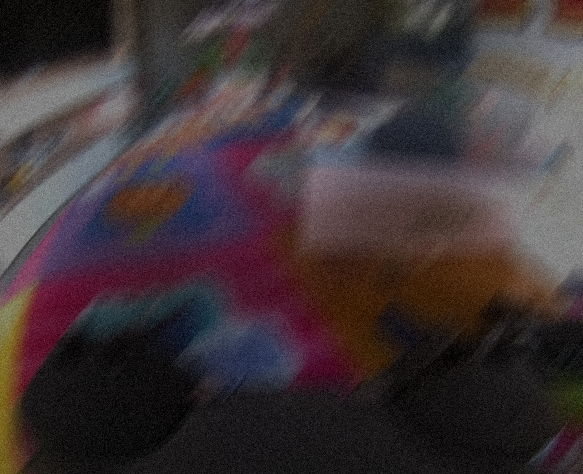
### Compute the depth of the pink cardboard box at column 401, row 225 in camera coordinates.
Looks like 194 mm.

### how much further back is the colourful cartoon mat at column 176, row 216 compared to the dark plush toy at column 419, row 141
by 42 mm

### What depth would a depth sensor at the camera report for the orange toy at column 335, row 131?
Looks like 279 mm.

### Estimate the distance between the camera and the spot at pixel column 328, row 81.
Estimated at 3782 mm.

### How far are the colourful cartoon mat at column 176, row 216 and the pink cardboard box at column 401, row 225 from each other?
About 189 mm apart.

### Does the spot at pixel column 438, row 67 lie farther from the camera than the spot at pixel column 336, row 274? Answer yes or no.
Yes.

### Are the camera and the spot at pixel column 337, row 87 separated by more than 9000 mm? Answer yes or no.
No.

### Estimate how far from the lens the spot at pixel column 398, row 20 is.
About 1761 mm from the camera.

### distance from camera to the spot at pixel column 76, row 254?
Roughly 191 mm from the viewpoint.

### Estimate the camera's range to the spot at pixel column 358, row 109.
The depth is 306 mm.

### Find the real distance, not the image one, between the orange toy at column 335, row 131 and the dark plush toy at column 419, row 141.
It comes to 105 mm.

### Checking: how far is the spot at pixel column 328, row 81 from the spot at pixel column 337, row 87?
233 mm

